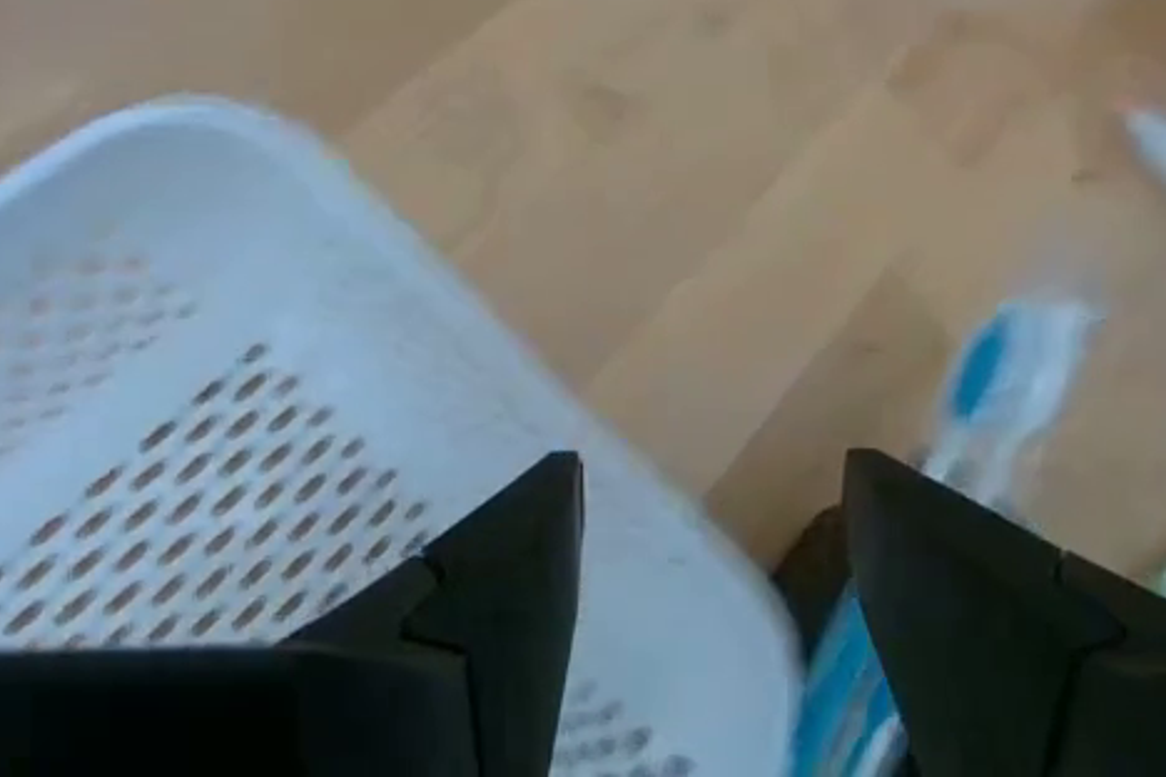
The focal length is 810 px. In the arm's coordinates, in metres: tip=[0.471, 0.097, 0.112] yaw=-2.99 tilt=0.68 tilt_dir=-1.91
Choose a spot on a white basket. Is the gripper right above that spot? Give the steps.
White basket: pixel (188, 392)
Where the gripper would land: (524, 505)
Gap right in the image: about -0.080 m
Gap up in the image: about 0.024 m
Image right, in the arm's axes = (cos(yaw), sin(yaw)) = (cos(-2.99), sin(-2.99)) = (-0.989, -0.151)
Image up, in the arm's axes = (-sin(yaw), cos(yaw)) = (0.151, -0.989)
Move = gap right * image right + gap up * image up = -0.080 * (-0.989, -0.151) + 0.024 * (0.151, -0.989) = (0.083, -0.012) m
New position = tip + move = (0.471, 0.097) + (0.083, -0.012) = (0.554, 0.085) m
Length of the move = sqrt(0.083^2 + (-0.012)^2) = 0.084 m
Lined up (within 0.02 m)? 0.084 >= 0.02, so no
